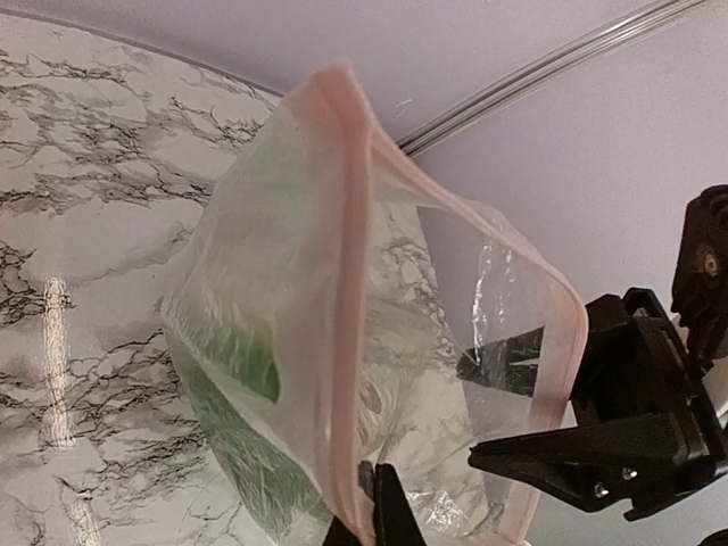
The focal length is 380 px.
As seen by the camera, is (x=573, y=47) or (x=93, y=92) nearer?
(x=93, y=92)

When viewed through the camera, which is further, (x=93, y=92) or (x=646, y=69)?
(x=646, y=69)

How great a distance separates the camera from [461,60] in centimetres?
55.1

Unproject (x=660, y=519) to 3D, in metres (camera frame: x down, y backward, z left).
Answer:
(0.387, -0.416, -0.469)

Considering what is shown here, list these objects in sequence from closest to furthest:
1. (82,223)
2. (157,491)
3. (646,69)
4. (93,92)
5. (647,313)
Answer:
(647,313) < (157,491) < (82,223) < (93,92) < (646,69)

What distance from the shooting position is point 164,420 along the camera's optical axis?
0.882 ft

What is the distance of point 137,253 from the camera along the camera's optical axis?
296 millimetres

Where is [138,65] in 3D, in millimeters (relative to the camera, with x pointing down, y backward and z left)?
(-249, -341, 270)

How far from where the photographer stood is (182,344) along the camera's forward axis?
10.78 inches

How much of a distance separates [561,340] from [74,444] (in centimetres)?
31.8

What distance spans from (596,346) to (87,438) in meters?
0.329

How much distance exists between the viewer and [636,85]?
480mm

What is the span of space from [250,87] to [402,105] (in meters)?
0.281

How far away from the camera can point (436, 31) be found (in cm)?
48.3

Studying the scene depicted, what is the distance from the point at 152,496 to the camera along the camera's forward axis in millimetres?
236

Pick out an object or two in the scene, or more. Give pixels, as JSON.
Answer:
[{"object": "pink zipper", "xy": [354, 262]}]

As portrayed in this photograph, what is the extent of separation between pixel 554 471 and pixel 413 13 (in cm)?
54.7

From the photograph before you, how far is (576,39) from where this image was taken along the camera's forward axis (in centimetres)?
51.5
